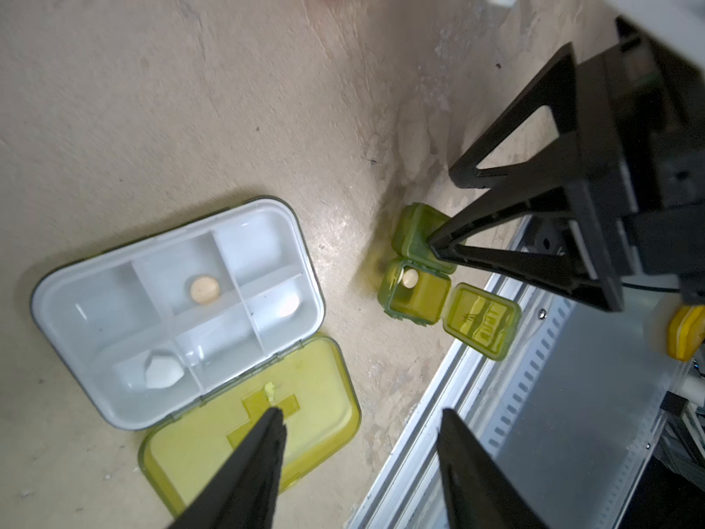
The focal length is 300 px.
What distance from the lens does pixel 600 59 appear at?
0.112 m

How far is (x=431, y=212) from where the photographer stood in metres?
0.159

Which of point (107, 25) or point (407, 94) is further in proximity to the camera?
point (407, 94)

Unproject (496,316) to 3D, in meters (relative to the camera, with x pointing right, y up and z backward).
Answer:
(0.073, -0.025, -0.148)

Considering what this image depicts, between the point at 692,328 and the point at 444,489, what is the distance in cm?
56.1

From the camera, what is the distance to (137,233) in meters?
0.120

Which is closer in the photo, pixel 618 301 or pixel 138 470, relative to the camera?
pixel 618 301

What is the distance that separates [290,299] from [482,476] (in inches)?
3.96

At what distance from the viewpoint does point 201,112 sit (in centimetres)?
11.7

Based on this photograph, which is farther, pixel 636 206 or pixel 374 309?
pixel 374 309

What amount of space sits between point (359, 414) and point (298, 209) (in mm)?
119

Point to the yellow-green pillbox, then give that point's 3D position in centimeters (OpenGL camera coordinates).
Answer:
(178, 316), at (-7.3, -2.0, -12.9)

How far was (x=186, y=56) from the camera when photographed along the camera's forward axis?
112 millimetres

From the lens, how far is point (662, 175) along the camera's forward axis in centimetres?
7.8

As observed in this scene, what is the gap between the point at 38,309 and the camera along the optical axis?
0.108m

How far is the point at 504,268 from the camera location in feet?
0.469

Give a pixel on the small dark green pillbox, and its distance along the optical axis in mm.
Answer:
(416, 270), 163 mm

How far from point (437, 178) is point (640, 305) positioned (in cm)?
36.9

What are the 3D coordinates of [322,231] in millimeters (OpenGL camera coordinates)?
(-15, 16, -153)
